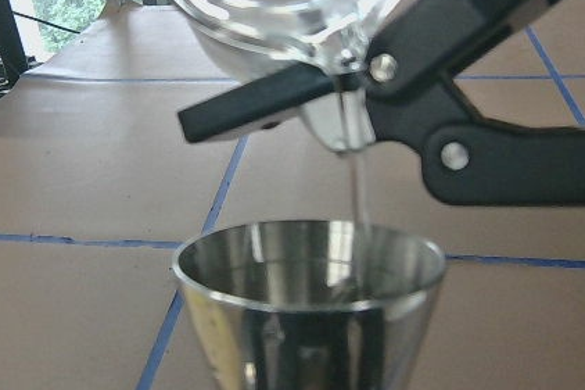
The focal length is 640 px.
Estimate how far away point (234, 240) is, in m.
0.24
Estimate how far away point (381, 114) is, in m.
0.17
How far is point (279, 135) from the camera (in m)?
0.79
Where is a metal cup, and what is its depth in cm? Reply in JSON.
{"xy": [325, 322], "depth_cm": 17.7}
